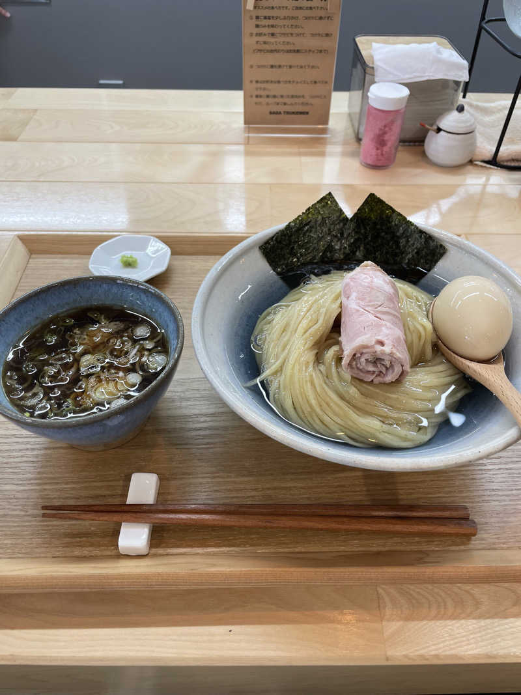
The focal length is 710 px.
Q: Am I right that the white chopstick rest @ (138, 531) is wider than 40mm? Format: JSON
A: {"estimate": false}
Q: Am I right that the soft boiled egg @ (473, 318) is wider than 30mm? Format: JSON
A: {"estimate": true}
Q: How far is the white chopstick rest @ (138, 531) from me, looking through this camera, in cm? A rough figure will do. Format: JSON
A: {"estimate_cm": 39}
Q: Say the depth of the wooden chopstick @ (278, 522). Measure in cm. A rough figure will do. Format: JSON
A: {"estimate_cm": 39}
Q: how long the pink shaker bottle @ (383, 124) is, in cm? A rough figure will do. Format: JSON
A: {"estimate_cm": 8}
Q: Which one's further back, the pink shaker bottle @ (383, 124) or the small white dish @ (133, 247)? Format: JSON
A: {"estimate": "pink shaker bottle"}
